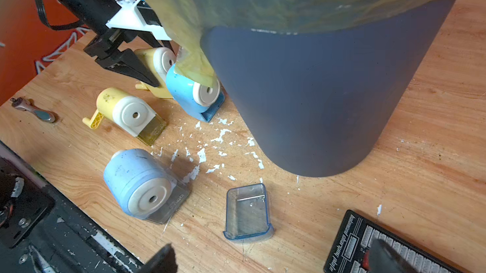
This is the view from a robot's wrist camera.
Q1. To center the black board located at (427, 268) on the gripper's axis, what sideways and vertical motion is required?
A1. Shift 150 millimetres to the right and 123 millimetres down.

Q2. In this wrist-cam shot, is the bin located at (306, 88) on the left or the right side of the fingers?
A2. Right, judging by the image.

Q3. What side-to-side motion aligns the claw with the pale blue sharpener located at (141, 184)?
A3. 144 millimetres to the left, roughly.

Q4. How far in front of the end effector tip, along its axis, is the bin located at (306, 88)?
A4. 80 millimetres forward.

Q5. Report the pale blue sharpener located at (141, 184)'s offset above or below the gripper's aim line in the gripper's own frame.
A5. It's 71 millimetres down.

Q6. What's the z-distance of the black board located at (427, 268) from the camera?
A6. I'd say 215 millimetres.

